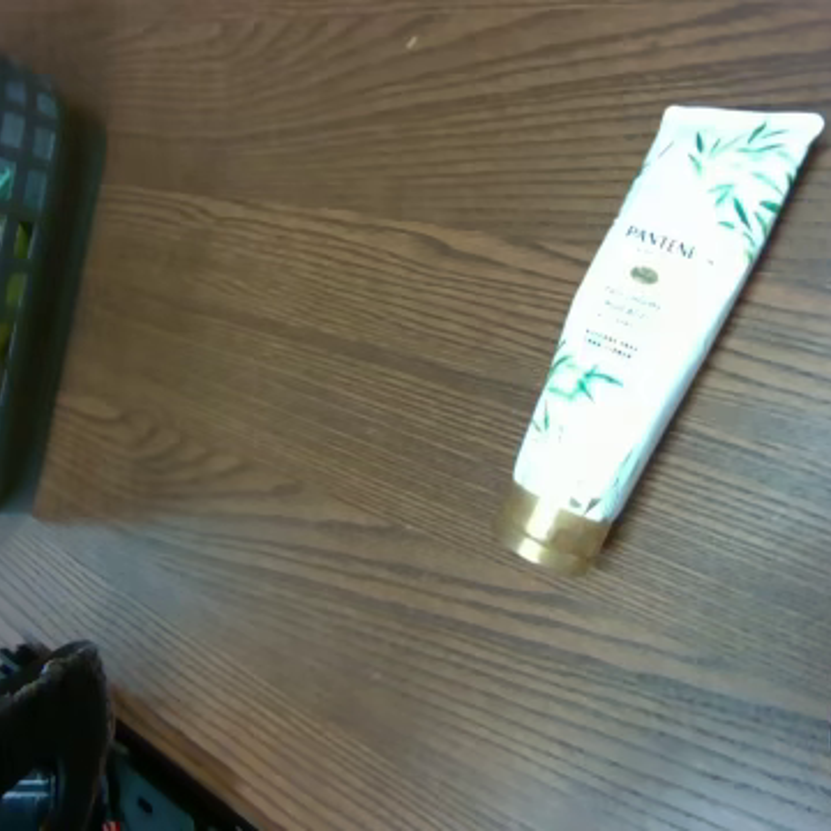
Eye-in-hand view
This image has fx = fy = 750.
The separation between the fingertips and the tube at (702, 204) measures 0.268 metres.
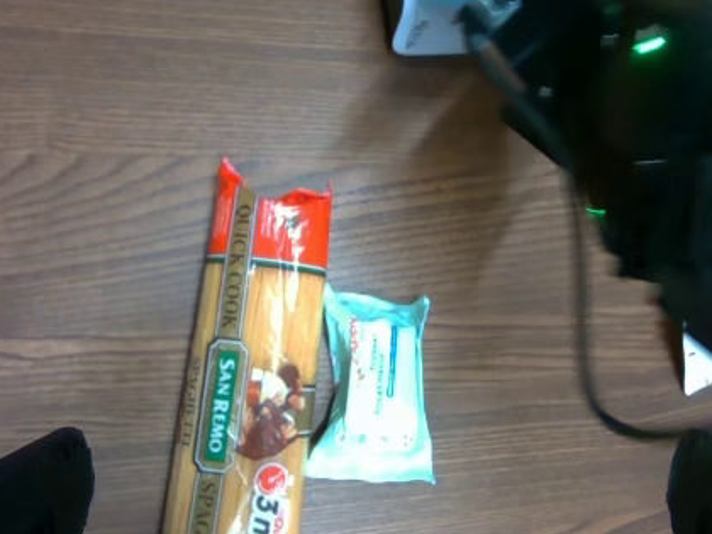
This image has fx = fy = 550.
The separation between the fingertips and the spaghetti packet at (231, 516) measures 0.270 metres.
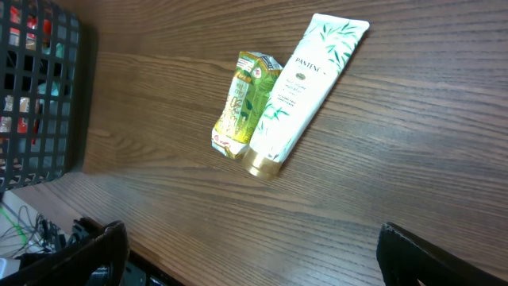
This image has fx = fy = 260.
The separation between the fingertips and the tube at (334, 32) measures 0.274 metres.
